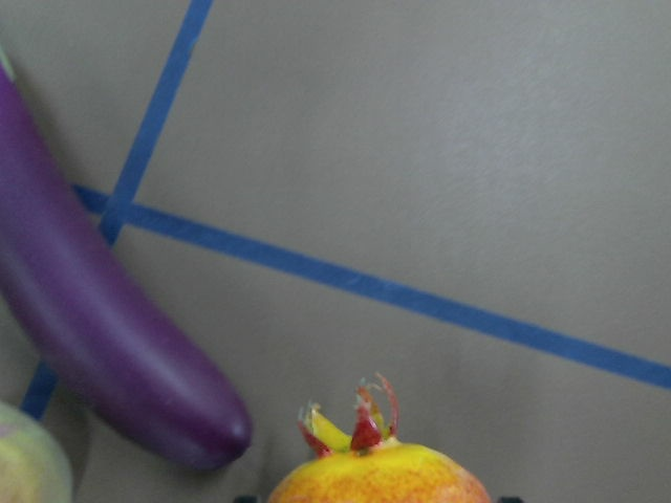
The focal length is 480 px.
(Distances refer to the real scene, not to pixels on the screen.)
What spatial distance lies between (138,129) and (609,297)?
224 millimetres

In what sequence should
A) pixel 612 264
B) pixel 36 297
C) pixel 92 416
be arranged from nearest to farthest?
pixel 36 297, pixel 92 416, pixel 612 264

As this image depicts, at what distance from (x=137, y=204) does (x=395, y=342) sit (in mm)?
127

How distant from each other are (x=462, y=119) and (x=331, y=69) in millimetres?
66

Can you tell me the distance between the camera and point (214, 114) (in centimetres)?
22.3

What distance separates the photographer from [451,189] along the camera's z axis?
0.724ft

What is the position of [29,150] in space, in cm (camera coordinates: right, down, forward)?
(-11.8, -3.9, 18.7)

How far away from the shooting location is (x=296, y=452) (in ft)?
0.64

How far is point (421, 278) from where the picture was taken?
212 mm

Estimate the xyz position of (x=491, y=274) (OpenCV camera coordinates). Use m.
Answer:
(0.069, 0.011, 0.213)

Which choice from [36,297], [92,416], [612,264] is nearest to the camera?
[36,297]

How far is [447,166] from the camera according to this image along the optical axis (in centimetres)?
22.3

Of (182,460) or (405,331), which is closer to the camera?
(182,460)

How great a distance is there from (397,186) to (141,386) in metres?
0.13

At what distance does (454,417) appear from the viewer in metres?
0.20

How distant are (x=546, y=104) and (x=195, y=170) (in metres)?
0.17

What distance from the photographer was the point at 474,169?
0.22m

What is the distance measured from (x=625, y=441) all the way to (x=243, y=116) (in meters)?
0.22

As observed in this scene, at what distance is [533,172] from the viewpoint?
0.22 meters

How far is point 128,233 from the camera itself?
0.689ft

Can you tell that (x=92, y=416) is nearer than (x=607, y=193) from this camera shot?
Yes

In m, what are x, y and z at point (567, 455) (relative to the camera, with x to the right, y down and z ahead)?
(0.096, 0.085, 0.199)

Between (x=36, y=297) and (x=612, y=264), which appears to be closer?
(x=36, y=297)
